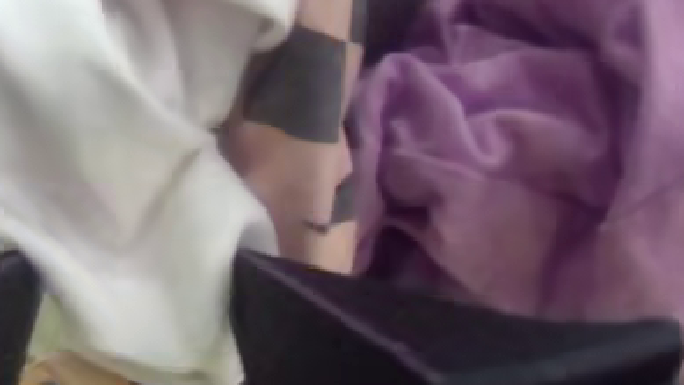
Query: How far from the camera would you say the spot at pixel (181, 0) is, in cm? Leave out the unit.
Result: 9.7
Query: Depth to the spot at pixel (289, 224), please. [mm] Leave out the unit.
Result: 112
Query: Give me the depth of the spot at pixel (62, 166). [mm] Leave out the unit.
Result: 90
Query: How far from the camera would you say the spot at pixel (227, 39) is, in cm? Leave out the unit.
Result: 10.0
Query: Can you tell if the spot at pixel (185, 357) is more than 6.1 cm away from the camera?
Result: yep
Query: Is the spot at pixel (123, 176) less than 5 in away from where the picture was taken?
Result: yep
